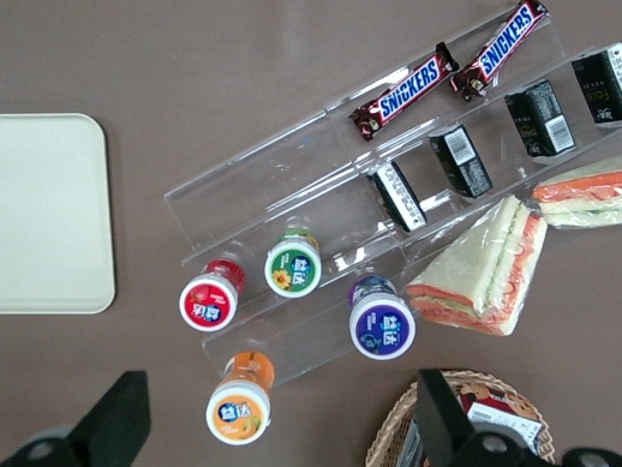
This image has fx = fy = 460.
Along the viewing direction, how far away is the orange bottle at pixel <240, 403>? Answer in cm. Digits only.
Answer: 40.7
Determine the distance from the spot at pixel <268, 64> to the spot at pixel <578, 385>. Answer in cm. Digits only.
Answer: 60.5
